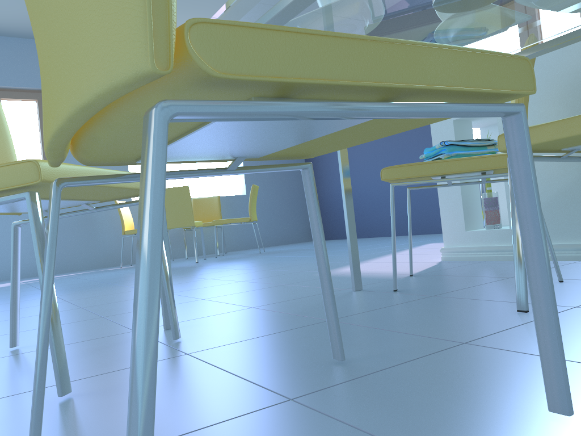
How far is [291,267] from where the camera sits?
2902mm

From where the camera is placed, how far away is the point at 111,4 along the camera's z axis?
33cm

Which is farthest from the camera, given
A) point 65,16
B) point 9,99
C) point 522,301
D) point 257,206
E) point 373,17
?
point 257,206

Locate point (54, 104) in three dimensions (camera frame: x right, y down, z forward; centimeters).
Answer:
(-21, -10, 44)

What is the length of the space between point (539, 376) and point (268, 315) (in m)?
0.78

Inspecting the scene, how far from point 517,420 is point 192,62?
485mm

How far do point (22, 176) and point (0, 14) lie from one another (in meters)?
4.91

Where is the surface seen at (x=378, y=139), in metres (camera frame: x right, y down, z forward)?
(1.02, -0.90, 5.79)

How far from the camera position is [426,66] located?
1.42 feet

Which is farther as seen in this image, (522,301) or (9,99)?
(9,99)

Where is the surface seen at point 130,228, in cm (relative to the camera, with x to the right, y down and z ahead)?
(-170, 11, 535)

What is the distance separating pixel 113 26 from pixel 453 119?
208 centimetres

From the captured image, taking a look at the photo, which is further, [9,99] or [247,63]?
[9,99]

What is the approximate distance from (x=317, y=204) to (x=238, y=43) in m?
0.49

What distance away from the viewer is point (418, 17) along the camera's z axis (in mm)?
902

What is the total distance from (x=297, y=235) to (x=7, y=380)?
19.8ft

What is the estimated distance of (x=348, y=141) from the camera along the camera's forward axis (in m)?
0.69

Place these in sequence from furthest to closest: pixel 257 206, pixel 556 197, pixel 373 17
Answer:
pixel 257 206 → pixel 556 197 → pixel 373 17

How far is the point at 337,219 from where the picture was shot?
6553mm

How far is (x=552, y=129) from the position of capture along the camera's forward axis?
96 cm

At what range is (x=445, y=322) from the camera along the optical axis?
1035 mm

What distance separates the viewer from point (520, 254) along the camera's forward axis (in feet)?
3.44

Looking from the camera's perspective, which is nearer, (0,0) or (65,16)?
(65,16)
